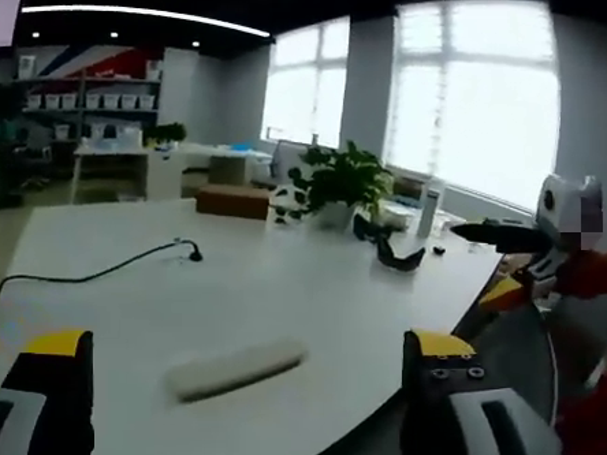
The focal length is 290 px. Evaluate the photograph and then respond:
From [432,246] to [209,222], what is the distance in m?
0.95

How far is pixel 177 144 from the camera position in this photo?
3.36 metres

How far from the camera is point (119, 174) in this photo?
433.3 centimetres

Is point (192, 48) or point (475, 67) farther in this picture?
point (192, 48)

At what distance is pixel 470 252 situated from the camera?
3.947ft

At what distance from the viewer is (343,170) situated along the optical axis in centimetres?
117.3

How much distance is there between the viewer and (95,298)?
1.594ft

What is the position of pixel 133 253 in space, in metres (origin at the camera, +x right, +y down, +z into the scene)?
(-0.472, 0.082, 0.710)

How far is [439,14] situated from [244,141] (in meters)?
4.04

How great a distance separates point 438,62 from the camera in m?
2.23

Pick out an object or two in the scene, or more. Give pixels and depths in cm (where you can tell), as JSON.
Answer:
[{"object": "white table", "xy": [242, 282], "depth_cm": 70.3}, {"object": "potted plant", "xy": [339, 185], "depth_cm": 117.7}, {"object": "black cable", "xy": [90, 278]}]

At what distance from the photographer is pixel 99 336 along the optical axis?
1.302 feet

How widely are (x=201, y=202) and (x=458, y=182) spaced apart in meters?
2.22

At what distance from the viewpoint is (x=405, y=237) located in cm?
126.4

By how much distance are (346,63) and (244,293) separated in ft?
10.62

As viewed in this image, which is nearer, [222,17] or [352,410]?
[352,410]

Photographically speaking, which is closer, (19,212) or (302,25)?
(19,212)

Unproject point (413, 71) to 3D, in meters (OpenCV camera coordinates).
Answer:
(1.171, -1.516, 2.467)
